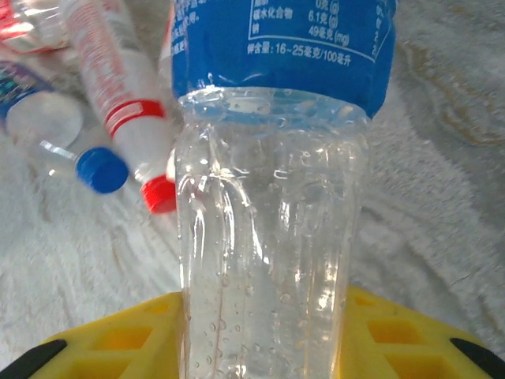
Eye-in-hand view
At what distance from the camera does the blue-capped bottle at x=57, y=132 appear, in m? The camera is 0.234 metres from the blue-capped bottle at x=57, y=132.
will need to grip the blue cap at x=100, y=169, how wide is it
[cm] Approximately 3.4 centimetres.
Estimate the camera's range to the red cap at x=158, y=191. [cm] The red cap at x=158, y=191 sits about 20.4 centimetres away.
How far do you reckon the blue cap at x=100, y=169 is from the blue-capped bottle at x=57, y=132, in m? Straight line: 0.062 metres.
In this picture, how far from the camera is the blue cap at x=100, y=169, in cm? Close to 20.8 centimetres.
